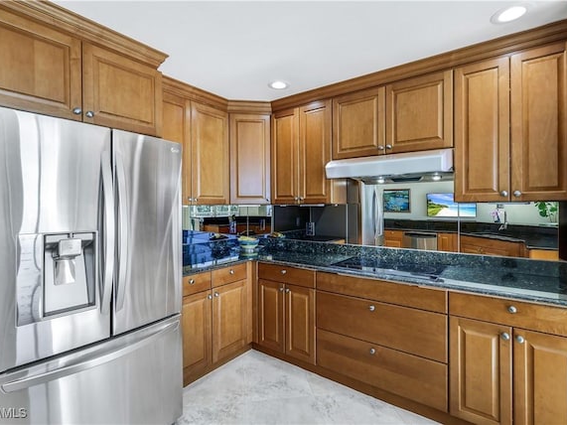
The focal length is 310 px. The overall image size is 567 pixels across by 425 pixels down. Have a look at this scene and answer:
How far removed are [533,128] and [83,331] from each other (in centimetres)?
272

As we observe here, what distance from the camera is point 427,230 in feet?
8.20

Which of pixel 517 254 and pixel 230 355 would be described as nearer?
pixel 517 254

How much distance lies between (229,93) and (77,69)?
1358mm

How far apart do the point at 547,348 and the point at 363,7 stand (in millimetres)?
1978

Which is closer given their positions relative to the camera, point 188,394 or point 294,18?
point 294,18

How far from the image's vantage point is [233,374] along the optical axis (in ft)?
8.20

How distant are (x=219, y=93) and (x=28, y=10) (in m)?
1.50

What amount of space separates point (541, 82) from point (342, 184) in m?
1.46

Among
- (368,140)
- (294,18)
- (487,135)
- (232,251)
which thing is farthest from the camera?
(232,251)

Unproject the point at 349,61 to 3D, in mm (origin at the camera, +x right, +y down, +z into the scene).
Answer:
(459, -1064, 2196)

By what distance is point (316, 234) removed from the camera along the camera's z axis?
3.14 metres

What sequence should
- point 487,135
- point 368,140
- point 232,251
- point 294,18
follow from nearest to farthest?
point 294,18, point 487,135, point 368,140, point 232,251

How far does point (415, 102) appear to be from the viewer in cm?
230

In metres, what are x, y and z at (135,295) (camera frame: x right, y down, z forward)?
(-0.80, 0.45, 1.66)

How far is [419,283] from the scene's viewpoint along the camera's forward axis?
1.99 meters

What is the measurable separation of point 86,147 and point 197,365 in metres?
1.74

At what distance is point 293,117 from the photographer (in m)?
2.95

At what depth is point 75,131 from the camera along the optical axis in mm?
1418

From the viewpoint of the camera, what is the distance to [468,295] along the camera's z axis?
1.84 m

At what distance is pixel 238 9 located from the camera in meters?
1.58

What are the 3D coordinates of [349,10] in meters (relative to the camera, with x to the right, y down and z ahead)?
(0.34, -1.05, 1.62)
